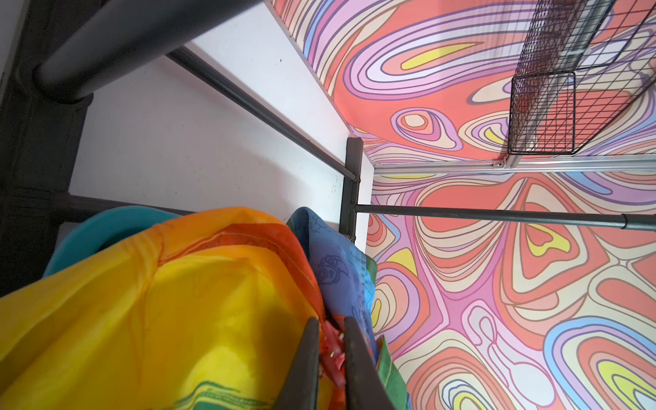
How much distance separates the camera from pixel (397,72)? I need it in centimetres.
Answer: 51.7
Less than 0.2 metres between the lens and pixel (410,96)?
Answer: Nope.
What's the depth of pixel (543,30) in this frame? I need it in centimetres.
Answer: 38.8
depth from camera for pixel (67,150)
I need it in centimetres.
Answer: 16.3
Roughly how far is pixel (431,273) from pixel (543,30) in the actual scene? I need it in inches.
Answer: 25.1
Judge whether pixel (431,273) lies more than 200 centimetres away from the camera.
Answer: Nope.
